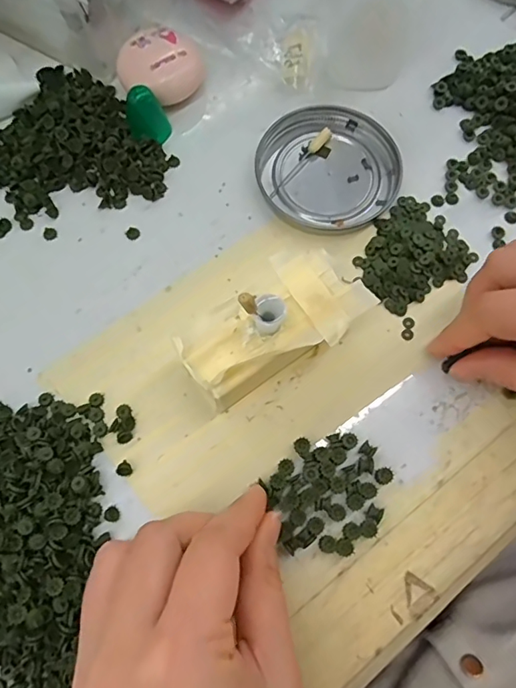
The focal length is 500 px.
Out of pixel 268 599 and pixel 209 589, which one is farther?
pixel 268 599

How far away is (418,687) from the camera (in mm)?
269

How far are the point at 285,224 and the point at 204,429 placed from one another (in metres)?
0.119

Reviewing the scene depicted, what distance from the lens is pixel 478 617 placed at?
27.9cm

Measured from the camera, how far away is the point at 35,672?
0.665 feet

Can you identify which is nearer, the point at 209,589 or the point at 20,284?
the point at 209,589

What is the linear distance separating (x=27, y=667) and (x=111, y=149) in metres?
0.250

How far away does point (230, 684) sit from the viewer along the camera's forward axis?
146mm

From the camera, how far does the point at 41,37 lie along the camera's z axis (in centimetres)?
30.4

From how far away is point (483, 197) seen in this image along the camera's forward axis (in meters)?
0.278

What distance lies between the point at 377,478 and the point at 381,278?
10.2cm

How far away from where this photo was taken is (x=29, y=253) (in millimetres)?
269

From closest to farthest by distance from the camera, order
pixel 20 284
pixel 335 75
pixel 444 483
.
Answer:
pixel 444 483
pixel 20 284
pixel 335 75

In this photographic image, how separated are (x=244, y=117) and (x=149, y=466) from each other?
20.4 centimetres

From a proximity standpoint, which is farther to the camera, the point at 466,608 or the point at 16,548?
the point at 466,608

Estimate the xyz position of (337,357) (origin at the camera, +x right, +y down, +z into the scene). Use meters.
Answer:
(0.040, 0.007, 0.251)

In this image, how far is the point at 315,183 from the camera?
0.281 meters

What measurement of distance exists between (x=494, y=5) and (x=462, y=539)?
330 millimetres

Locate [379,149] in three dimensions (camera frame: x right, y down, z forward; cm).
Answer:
(7.0, -11.2, 28.7)

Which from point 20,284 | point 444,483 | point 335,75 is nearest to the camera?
point 444,483

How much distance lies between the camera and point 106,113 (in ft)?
0.941

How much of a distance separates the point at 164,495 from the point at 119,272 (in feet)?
0.385

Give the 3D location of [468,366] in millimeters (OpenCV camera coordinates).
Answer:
(100, 11, 235)
